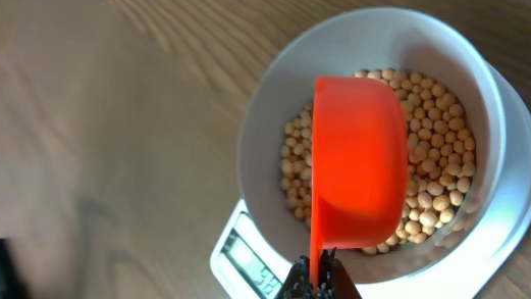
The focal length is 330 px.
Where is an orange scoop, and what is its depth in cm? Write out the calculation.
Pixel: (359, 125)
Edge pixels: (358, 247), (361, 78)
Span in the image = sqrt((361 - 358)**2 + (247 - 78)**2) = 169 px
Physical span ~ 5.4 cm
Depth = focal length * physical span / span in the image = 330 * 5.4 / 169 = 10.5 cm
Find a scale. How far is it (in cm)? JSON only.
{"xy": [251, 268], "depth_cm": 23.8}
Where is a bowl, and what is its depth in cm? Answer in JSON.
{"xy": [375, 38], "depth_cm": 15.5}
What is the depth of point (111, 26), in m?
0.42
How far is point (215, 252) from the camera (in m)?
0.26
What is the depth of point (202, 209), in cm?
29.7
